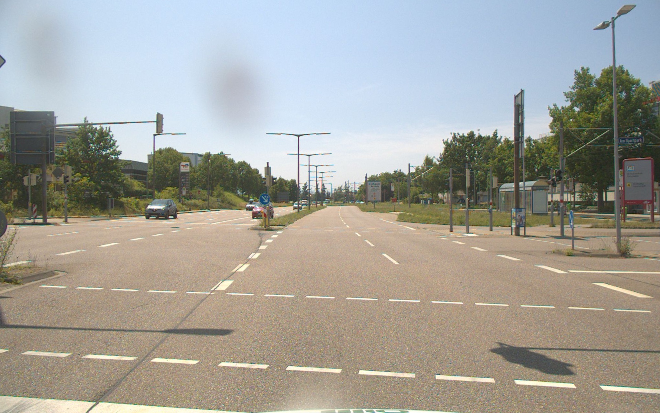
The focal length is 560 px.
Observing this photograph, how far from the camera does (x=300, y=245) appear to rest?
2004 centimetres

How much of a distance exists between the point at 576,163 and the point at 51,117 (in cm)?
5733

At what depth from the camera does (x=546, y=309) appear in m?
8.20

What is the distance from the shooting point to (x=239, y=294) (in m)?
9.31

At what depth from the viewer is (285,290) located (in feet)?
31.7

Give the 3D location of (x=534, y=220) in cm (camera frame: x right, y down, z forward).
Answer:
(1439, 120, 4008)

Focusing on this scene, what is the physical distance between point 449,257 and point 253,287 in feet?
24.4

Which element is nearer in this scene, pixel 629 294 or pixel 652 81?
pixel 629 294

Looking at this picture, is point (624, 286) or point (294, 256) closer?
point (624, 286)

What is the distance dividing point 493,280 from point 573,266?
3652 mm

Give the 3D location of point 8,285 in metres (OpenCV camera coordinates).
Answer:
(-5.87, 1.40, 9.97)

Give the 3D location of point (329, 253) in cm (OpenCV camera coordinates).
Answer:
(-19, 146, 1701)

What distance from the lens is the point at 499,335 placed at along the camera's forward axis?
6.64 m

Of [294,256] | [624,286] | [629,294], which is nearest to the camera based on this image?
[629,294]

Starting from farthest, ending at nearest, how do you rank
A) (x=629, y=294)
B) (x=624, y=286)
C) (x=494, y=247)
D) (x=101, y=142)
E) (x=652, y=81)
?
1. (x=652, y=81)
2. (x=101, y=142)
3. (x=494, y=247)
4. (x=624, y=286)
5. (x=629, y=294)

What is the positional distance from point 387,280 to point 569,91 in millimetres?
58763

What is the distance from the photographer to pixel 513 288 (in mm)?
10261

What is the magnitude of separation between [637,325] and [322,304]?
14.1 ft

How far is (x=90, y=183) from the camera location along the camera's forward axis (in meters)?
57.3

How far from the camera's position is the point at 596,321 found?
7.29 meters

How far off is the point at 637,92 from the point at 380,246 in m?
51.4

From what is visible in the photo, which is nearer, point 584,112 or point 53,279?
point 53,279

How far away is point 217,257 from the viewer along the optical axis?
51.0 feet
